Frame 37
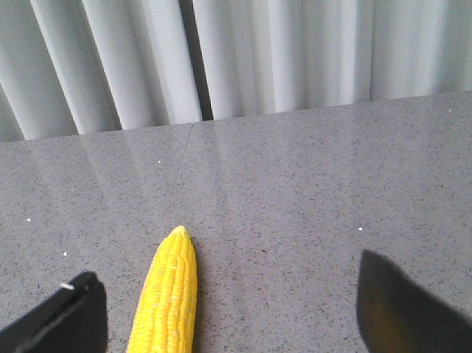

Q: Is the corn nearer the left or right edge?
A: left
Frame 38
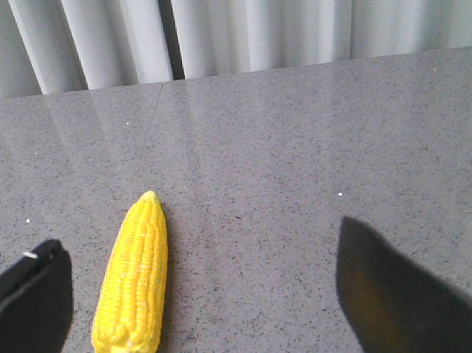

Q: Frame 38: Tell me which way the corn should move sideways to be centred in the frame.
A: right
